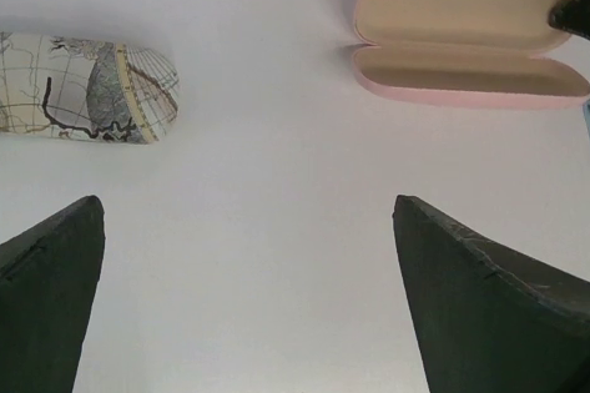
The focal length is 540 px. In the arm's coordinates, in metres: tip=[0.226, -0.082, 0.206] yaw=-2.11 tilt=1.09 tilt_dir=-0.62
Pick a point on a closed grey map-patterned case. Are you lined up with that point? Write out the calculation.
Closed grey map-patterned case: pixel (40, 85)
Spot straight below the gripper: (204, 233)
Error right in the picture ≈ -0.098 m
Error up in the picture ≈ 0.081 m
Picture right, in the arm's axes = (cos(yaw), sin(yaw)) = (cos(-2.11), sin(-2.11)) = (-0.513, -0.858)
Picture up, in the arm's axes = (-sin(yaw), cos(yaw)) = (0.858, -0.513)
Move = error right × picture right + error up × picture up = -0.098 × (-0.513, -0.858) + 0.081 × (0.858, -0.513) = (0.120, 0.043) m
New position = tip + move = (0.226, -0.082) + (0.120, 0.043) = (0.346, -0.039) m
Distance to move = √(0.120² + 0.043²) = 0.127 m
Lined up (within 0.02 m)? 0.127 ≥ 0.02, so no
